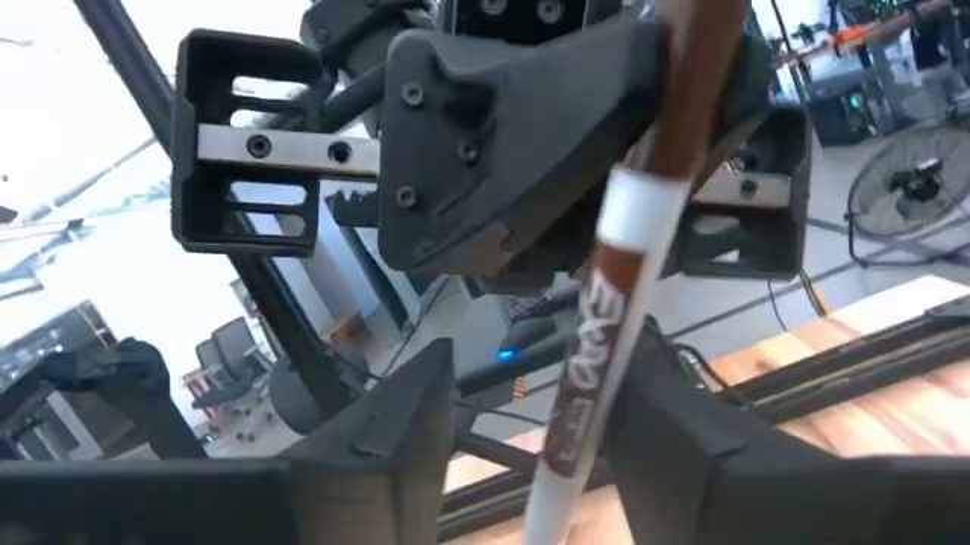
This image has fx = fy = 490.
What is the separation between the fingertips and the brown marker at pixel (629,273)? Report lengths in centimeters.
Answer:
4.1 centimeters
